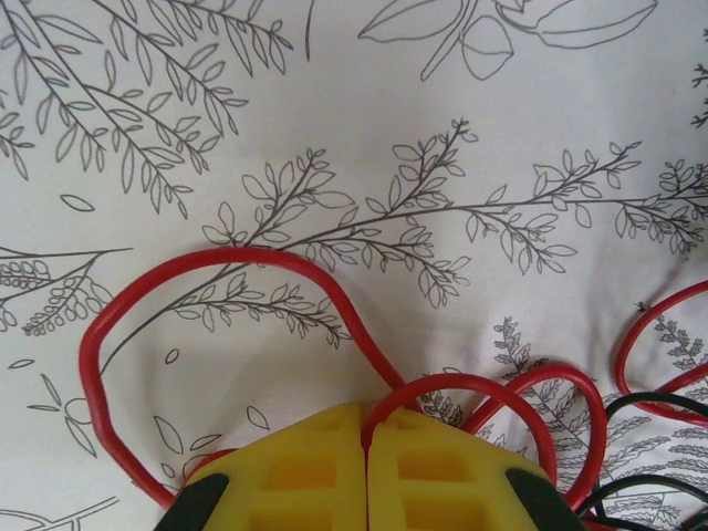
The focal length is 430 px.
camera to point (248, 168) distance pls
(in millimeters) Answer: Approximately 77 mm.
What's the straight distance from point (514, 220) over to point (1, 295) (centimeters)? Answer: Approximately 9.9 cm.
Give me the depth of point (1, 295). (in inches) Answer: Approximately 3.2 in.
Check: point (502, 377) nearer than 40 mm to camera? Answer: Nope.
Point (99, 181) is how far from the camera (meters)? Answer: Approximately 0.077 m.
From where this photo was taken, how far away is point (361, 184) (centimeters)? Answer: Approximately 7.9 cm.
